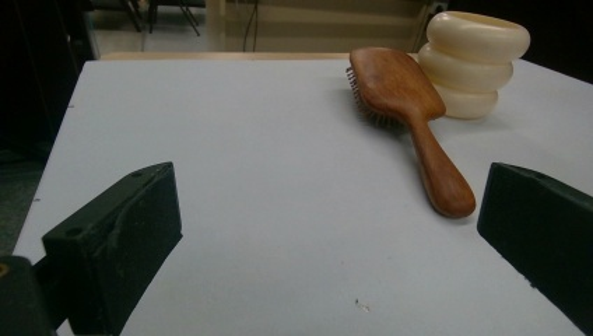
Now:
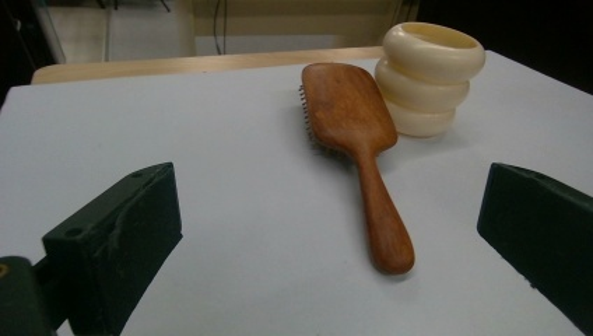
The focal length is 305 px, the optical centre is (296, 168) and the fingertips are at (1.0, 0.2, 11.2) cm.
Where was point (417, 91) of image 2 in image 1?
[462, 71]
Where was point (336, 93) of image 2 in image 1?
[385, 69]
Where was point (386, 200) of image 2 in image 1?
[442, 154]
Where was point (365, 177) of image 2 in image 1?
[419, 135]
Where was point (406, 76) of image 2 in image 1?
[451, 56]
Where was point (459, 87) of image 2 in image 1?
[503, 68]
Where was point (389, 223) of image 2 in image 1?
[449, 171]
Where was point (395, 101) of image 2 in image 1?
[439, 82]
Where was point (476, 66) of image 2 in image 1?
[521, 46]
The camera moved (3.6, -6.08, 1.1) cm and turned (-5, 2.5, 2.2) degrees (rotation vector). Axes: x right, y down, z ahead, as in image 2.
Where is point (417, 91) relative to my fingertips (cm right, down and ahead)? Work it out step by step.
In image 1: (462, 71)
Lens distortion: small
Without the rotation = (462, 71) rotated by (5, -2.5, -2.2) degrees = (446, 37)
Disparity in y = 37 - 91 = -54 px
Pixels from centre = 37 - 168 = -131 px
Depth = (focal length * move down - pixels from centre * move ahead) / disparity = (305 * (-6.08) - (-131) * 1.1) / (-54) = (-1854.4 - (-144.1)) / (-54) = -1710.3 / (-54) = 31.7 cm
Right of the camera = (x - centre x) * depth / focal length = (417 - 296) * 31.7 / 305 = 12.6 cm
Down from the camera = (y - centre y) * depth / focal length = (91 - 168) * 31.7 / 305 = -8.0 cm
From the fingertips = (right, down, depth) - fingertips = (12.6, -8.0, 31.7) - (1.0, 0.2, 11.2) = (11.6, -8.2, 20.5) cm
Would closing now pinch that exact spot? no
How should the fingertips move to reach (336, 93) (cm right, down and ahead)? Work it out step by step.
In image 1: (385, 69)
Lens distortion: small
Without the rotation = (385, 69) rotated by (5, -2.5, -2.2) degrees = (369, 37)
Disparity in y = 37 - 93 = -56 px
Pixels from centre = 37 - 168 = -131 px
Depth = (focal length * move down - pixels from centre * move ahead) / disparity = (305 * (-6.08) - (-131) * 1.1) / (-56) = (-1854.4 - (-144.1)) / (-56) = -1710.3 / (-56) = 30.5 cm
Right of the camera = (x - centre x) * depth / focal length = (336 - 296) * 30.5 / 305 = 4.0 cm
Down from the camera = (y - centre y) * depth / focal length = (93 - 168) * 30.5 / 305 = -7.5 cm
From the fingertips = (right, down, depth) - fingertips = (4.0, -7.5, 30.5) - (1.0, 0.2, 11.2) = (3.0, -7.7, 19.3) cm
Would closing now pinch that exact spot? no
